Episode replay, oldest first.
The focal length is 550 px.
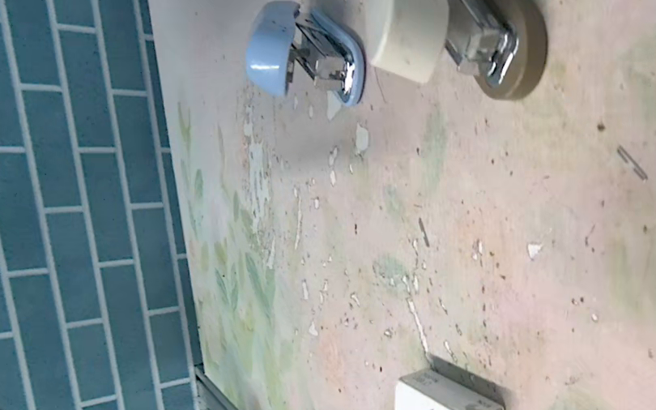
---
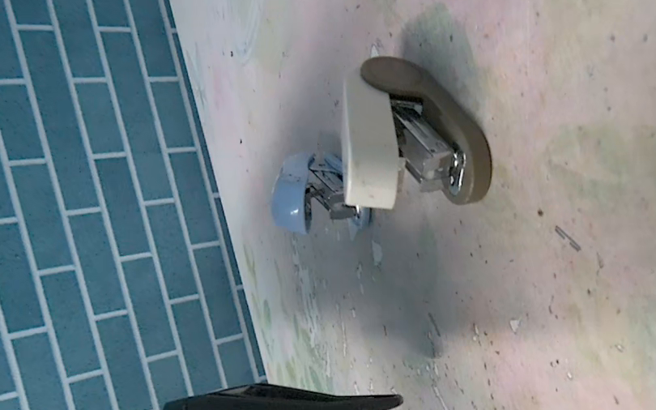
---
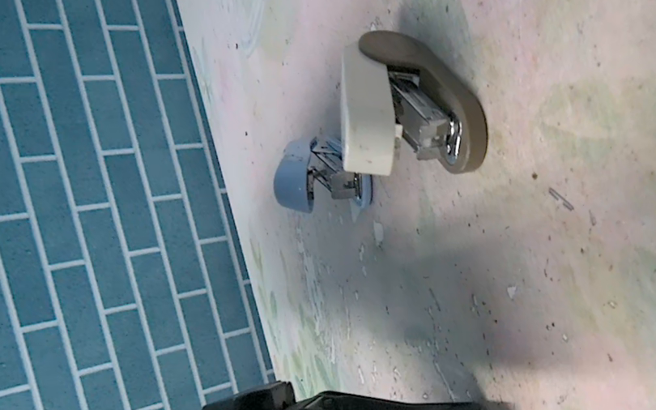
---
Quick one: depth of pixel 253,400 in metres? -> Somewhere near 0.227 meters.
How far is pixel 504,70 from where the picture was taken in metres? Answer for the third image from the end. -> About 0.166 meters from the camera.
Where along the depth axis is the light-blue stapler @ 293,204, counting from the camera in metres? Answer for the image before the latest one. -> Estimated at 0.299 meters.
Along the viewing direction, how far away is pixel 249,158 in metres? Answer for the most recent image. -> Depth: 0.625 meters.
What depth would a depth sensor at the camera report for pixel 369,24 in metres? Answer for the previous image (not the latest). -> I'd estimate 0.272 meters.
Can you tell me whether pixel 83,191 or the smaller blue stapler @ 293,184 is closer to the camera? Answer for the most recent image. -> Going with the smaller blue stapler @ 293,184.
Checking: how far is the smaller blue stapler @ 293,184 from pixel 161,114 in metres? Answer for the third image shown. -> I get 0.624 meters.
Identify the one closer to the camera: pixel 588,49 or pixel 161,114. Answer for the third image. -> It looks like pixel 588,49 is nearer.
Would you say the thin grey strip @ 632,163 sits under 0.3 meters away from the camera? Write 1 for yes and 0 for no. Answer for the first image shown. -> 1
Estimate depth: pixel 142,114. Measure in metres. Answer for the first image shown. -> Roughly 0.806 meters from the viewpoint.
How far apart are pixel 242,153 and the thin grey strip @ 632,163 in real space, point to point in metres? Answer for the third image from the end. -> Straight line: 0.370 meters.
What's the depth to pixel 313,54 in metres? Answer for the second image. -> Around 0.354 meters.
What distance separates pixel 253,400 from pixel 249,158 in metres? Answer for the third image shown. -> roughly 0.415 meters
